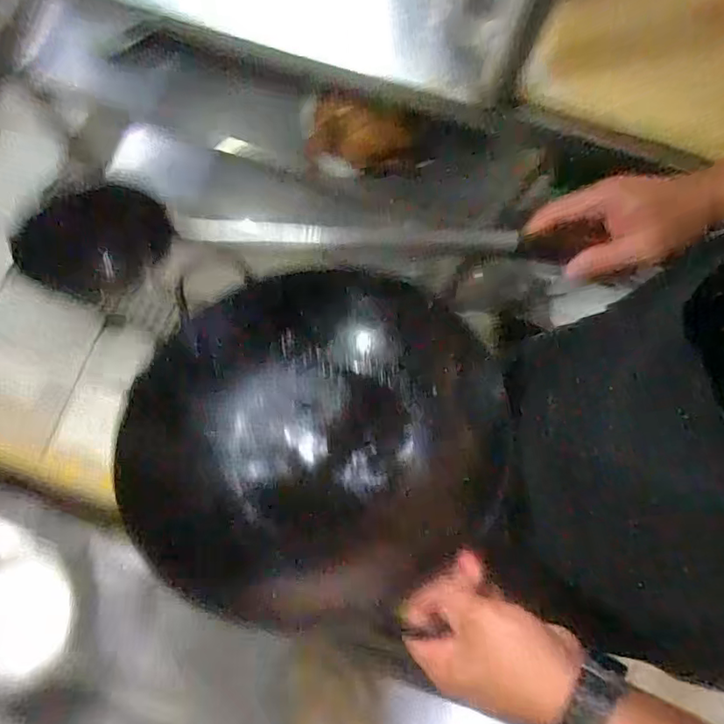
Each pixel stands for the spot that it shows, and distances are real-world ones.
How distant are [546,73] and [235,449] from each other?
0.510 m

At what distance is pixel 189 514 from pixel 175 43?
0.749m

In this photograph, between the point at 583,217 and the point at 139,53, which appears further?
the point at 139,53

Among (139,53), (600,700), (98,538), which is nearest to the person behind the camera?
(600,700)

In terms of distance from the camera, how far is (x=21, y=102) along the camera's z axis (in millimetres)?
1027

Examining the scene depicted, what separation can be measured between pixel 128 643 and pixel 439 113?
28.75 inches

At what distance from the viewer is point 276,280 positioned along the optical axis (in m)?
0.652

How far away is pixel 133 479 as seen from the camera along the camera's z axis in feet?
1.795

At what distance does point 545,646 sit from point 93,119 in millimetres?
1192

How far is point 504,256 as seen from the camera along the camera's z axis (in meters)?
0.492

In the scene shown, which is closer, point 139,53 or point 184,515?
point 184,515

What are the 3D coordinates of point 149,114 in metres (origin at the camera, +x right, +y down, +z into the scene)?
(-0.435, -0.506, 1.087)

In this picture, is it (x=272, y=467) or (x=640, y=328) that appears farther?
(x=272, y=467)

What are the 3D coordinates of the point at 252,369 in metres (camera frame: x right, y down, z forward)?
(-0.129, 0.009, 0.638)

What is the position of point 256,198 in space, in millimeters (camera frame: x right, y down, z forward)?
(-226, -348, 1149)

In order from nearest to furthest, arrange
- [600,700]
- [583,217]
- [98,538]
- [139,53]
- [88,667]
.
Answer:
1. [600,700]
2. [583,217]
3. [88,667]
4. [98,538]
5. [139,53]

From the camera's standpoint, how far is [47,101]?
1024 millimetres

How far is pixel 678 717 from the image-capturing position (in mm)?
333

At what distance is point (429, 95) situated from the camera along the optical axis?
589 millimetres

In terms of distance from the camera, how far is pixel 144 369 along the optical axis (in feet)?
1.960

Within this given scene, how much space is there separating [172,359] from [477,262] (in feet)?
1.144

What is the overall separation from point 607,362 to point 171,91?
36.84 inches

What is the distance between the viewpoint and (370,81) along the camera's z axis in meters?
0.601
